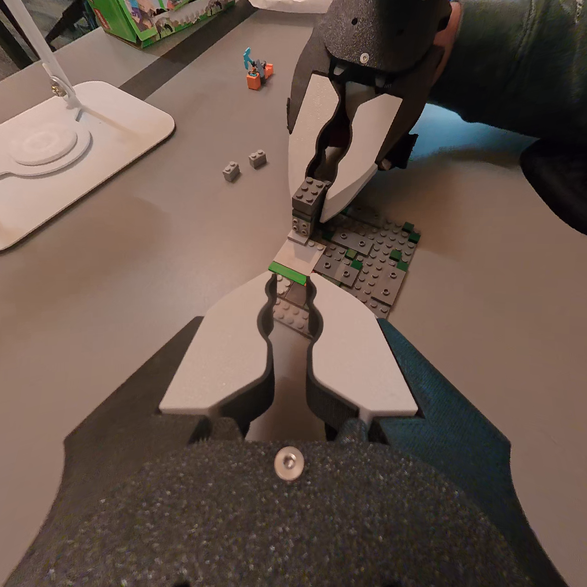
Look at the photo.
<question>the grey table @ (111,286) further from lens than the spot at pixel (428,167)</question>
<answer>No.</answer>
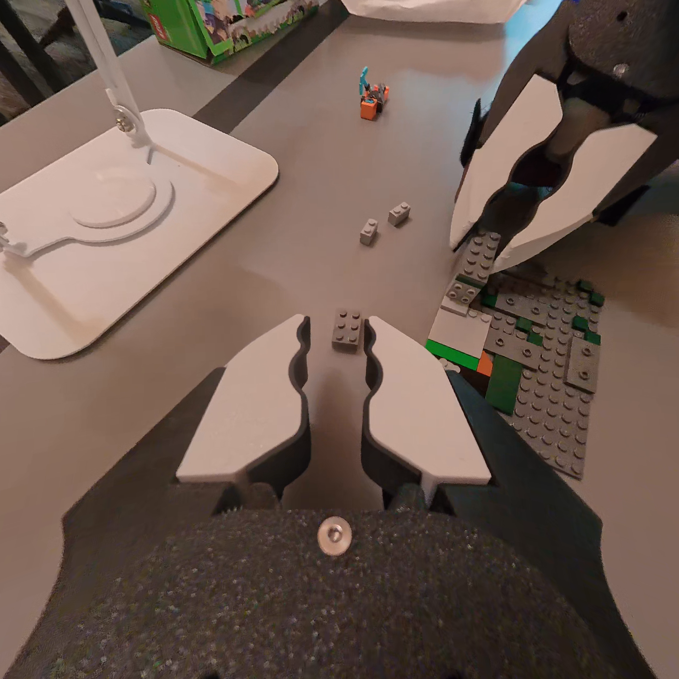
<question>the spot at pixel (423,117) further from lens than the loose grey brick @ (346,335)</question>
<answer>Yes.</answer>
